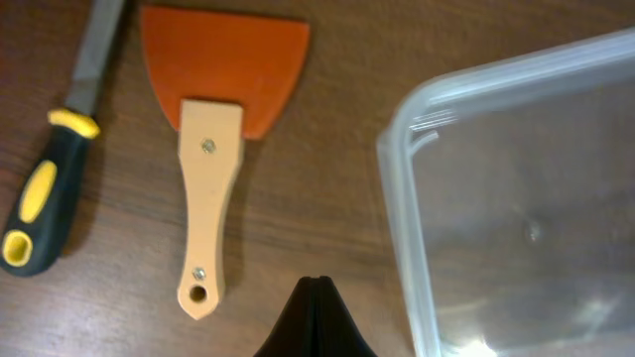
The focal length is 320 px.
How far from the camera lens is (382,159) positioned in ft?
0.653

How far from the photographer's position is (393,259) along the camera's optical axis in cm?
20.5

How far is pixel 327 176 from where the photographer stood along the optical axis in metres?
0.201

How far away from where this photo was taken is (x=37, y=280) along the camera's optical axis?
0.211m

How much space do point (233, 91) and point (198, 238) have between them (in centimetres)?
8.9

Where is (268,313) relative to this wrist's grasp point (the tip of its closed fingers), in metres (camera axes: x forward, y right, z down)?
(0.115, -0.032, 0.054)

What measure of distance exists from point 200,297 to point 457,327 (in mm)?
166

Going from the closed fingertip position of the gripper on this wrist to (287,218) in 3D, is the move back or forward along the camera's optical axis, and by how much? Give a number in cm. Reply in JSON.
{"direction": "forward", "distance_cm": 10.8}

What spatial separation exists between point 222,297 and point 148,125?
119mm

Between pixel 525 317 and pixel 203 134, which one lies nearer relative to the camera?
pixel 203 134

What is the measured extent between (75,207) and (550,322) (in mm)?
312

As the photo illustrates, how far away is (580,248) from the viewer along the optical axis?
20.2 centimetres

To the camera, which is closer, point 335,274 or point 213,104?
point 213,104

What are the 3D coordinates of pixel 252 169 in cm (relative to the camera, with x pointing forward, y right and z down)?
(20.1, -4.1, -0.6)

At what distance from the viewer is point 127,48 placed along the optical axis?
0.196 m

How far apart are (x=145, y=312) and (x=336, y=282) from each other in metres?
0.128

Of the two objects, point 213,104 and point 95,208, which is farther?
point 95,208

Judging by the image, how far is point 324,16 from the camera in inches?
7.54

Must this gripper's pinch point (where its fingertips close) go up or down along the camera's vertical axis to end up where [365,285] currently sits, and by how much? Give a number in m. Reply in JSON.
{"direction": "down", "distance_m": 0.034}

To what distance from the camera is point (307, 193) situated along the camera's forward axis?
0.662ft

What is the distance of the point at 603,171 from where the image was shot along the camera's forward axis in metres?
0.197

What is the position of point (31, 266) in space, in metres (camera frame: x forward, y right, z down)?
(0.188, -0.170, 0.051)

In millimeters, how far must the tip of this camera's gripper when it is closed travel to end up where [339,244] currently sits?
111

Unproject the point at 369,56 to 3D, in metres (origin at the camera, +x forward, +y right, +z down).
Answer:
(0.193, 0.030, -0.074)

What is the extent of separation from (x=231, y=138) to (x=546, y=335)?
0.236m
